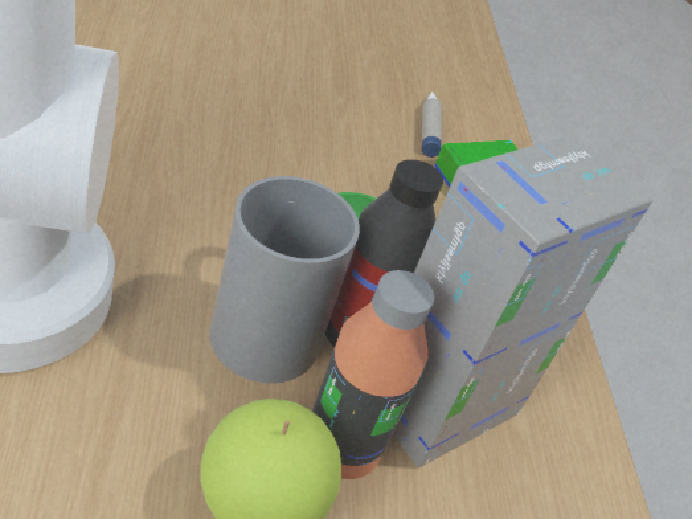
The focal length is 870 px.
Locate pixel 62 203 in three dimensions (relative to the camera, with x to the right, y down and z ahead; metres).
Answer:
(-0.146, -0.029, 0.447)

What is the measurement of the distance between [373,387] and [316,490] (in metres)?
0.061

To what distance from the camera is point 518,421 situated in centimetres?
59.4

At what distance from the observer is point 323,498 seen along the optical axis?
457 millimetres

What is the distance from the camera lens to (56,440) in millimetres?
501

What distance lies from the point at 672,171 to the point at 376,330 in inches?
81.92

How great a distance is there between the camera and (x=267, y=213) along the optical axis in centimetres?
55.5

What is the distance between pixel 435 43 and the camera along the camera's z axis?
946 mm

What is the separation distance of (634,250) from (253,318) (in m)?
1.678

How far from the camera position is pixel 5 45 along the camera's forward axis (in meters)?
0.382

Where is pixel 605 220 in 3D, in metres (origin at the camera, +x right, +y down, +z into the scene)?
(0.132, -0.020, 0.443)

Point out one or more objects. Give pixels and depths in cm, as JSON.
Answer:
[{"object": "marker", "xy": [432, 127], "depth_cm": 79.3}, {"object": "box", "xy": [511, 282], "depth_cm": 43.6}, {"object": "mug", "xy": [278, 289], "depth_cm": 50.5}, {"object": "bottle", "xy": [375, 371], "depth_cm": 46.1}]

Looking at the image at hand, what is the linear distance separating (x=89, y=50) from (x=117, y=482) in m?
0.239

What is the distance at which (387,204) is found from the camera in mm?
527

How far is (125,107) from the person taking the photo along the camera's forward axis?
0.734 m
